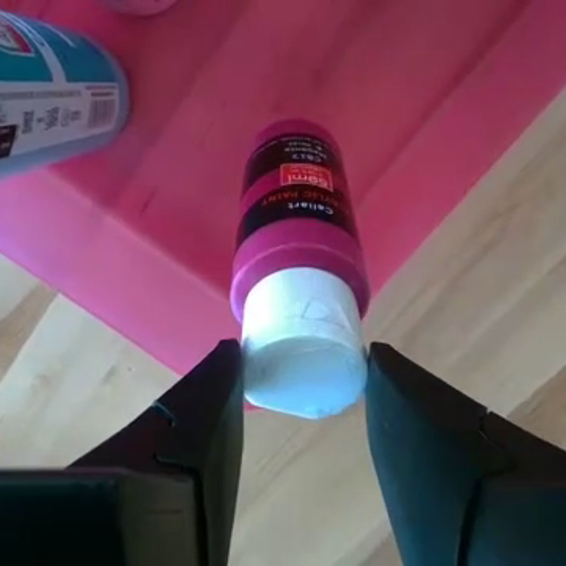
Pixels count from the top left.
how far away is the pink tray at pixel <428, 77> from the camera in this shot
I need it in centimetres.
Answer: 20.9 centimetres.
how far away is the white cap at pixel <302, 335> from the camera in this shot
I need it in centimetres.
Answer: 9.6 centimetres.
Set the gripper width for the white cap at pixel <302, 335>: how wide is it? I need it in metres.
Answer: 0.023 metres.
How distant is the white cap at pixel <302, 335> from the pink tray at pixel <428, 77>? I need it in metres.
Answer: 0.160 metres.
